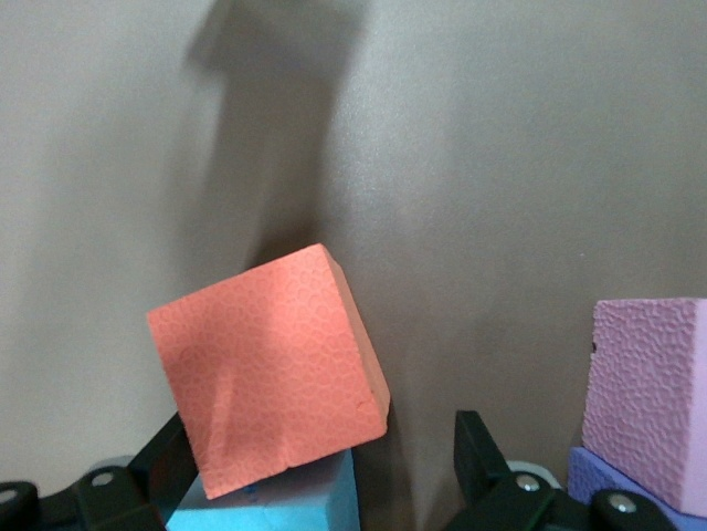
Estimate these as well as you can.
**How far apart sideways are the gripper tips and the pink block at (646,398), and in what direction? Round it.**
right by 0.10 m

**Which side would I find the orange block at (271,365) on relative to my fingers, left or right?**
left

